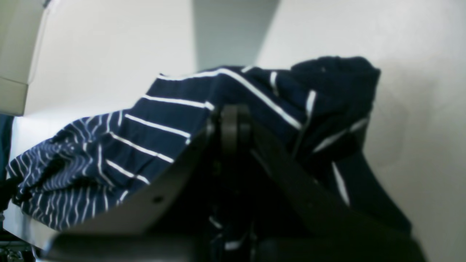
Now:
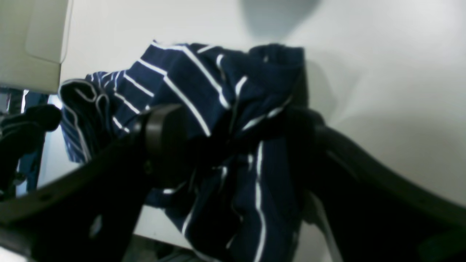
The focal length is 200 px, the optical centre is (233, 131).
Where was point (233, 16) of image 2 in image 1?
[191, 73]
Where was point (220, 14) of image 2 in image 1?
[181, 68]
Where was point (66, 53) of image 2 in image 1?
[37, 76]
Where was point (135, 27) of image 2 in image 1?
[108, 65]
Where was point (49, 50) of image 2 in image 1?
[18, 72]
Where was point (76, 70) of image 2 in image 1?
[46, 95]
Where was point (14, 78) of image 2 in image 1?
out of view
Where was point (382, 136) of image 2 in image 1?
hidden
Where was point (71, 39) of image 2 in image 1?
[43, 64]
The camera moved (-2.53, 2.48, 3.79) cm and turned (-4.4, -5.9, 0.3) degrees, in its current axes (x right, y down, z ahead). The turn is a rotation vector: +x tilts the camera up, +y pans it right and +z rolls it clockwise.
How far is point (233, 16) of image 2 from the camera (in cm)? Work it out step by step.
Match in image 1: (191, 73)
Lens distortion: small
Corrected for the turn = (191, 73) rotated by (4.4, 5.9, -0.3) degrees = (211, 57)
Parallax in y = 57 − 16 = 41 px
Pixels from centre = 57 − 131 = -74 px
Depth = (focal length × move down − pixels from centre × move ahead) / parallax = (200 × 2.48 − (-74) × 3.79) / 41 = (496 − (-280.46)) / 41 = 776.46 / 41 = 18.9 cm
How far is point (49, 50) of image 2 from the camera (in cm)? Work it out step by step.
Match in image 1: (18, 72)
Lens distortion: too large to triangulate
Estimated depth ≈ 58.0 cm
